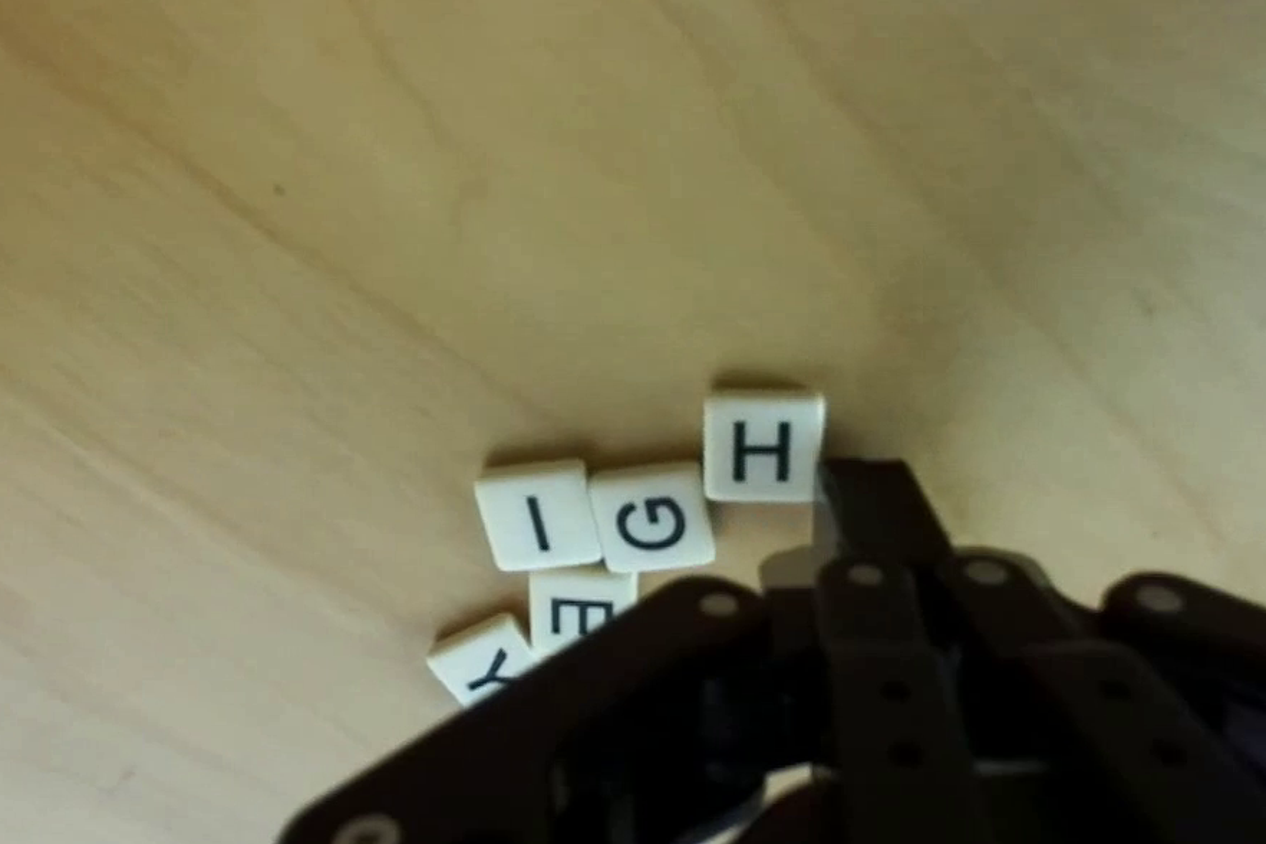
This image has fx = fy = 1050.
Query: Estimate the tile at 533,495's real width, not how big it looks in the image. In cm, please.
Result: It's about 1.8 cm across.
